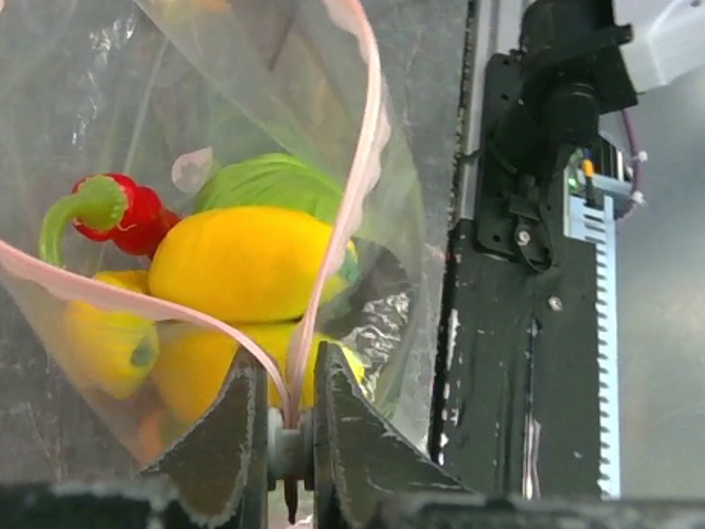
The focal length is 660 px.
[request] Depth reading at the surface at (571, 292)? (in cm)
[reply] 51.1 cm
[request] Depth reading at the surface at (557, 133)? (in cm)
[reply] 46.4 cm
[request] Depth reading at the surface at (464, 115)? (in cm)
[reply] 57.0 cm
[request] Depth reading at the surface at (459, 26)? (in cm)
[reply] 61.3 cm
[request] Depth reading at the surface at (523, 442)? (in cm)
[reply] 45.2 cm
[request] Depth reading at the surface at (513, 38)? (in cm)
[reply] 62.0 cm
